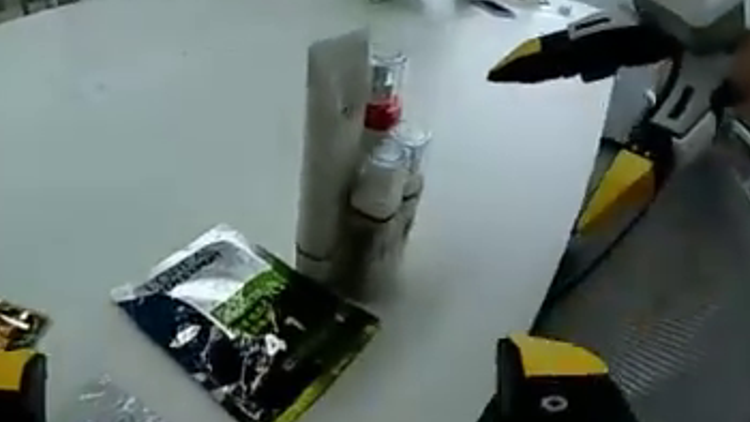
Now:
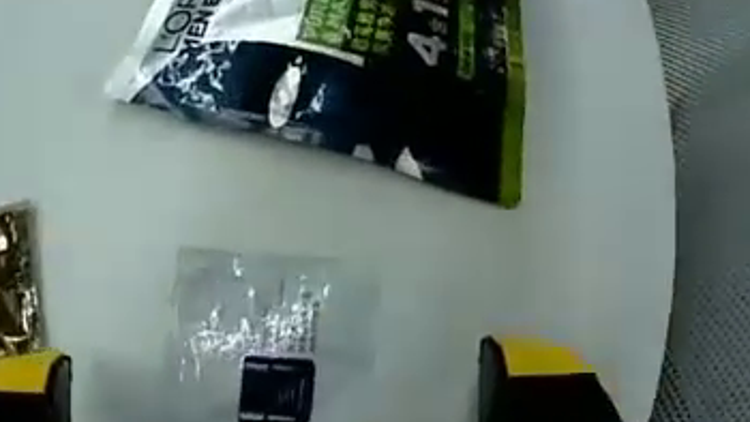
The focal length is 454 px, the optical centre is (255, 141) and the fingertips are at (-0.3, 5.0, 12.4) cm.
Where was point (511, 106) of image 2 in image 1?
[306, 395]
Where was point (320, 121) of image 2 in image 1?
[191, 353]
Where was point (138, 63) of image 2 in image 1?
[133, 287]
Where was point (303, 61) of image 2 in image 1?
[204, 323]
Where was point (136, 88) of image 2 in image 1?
[124, 298]
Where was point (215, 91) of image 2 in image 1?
[155, 318]
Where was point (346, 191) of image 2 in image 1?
[182, 388]
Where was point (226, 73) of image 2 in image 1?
[165, 313]
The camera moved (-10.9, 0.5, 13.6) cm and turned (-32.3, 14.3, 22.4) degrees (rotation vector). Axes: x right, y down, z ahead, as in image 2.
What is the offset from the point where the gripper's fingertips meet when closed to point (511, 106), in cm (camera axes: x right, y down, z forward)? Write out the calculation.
Match in image 1: (306, 395)
Lens distortion: significant, but it mostly cancels in the depth
With the camera's turn undone = (306, 395) rotated by (32.3, -14.3, -22.4) degrees = (227, 108)
Disparity in x = 227 − 511 = -284 px
Pixels from centre = 227 − 255 = -28 px
Depth = (focal length × move right − pixels from centre × move ahead) ÷ disparity = (454 × (-10.9) − (-28) × 13.6) ÷ (-284) = (-4948.6 − (-380.8)) ÷ (-284) = -4567.8 ÷ (-284) = 16.1 cm
Right of the camera ≈ 10.2 cm
Down from the camera ≈ -1.4 cm
From the fingertips = (right, down, depth) − fingertips = (10.2, -1.4, 16.1) − (-0.3, 5.0, 12.4) = (10.5, -6.4, 3.7) cm
Between the fingers? no
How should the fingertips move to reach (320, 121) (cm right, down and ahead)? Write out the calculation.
Match in image 1: (191, 353)
Lens distortion: significant, but it mostly cancels in the depth
With the camera's turn undone = (191, 353) rotated by (32.3, -14.3, -22.4) degrees = (116, 121)
Disparity in x = 116 − 320 = -204 px
Pixels from centre = 116 − 255 = -139 px
Depth = (focal length × move right − pixels from centre × move ahead) ÷ disparity = (454 × (-10.9) − (-139) × 13.6) ÷ (-204) = (-4948.6 − (-1890.4)) ÷ (-204) = -3058.2 ÷ (-204) = 15.0 cm
Right of the camera = (x − centre x) × depth ÷ focal length = (320 − 255) × 15.0 ÷ 454 = 2.1 cm
Down from the camera = (y − centre y) × depth ÷ focal length = (121 − 141) × 15.0 ÷ 454 = -0.7 cm
From the fingertips = (right, down, depth) − fingertips = (2.1, -0.7, 15.0) − (-0.3, 5.0, 12.4) = (2.4, -5.7, 2.6) cm
Between the fingers? no
